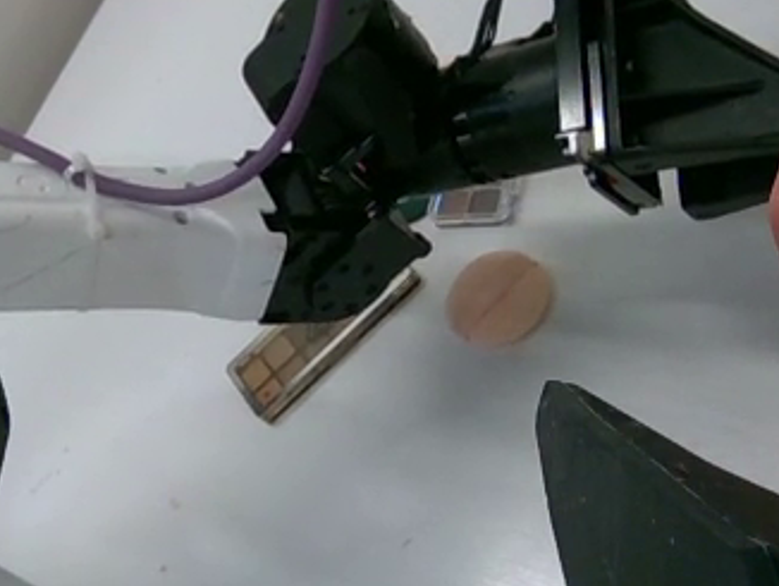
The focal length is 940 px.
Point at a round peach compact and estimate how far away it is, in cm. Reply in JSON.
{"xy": [503, 297], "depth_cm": 51.7}
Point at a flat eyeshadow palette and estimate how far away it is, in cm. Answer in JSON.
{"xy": [304, 357], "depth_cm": 57.6}
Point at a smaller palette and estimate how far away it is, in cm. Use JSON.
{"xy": [479, 206], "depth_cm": 56.1}
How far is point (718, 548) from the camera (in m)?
0.08
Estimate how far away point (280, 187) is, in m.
0.41
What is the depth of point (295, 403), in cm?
57.0
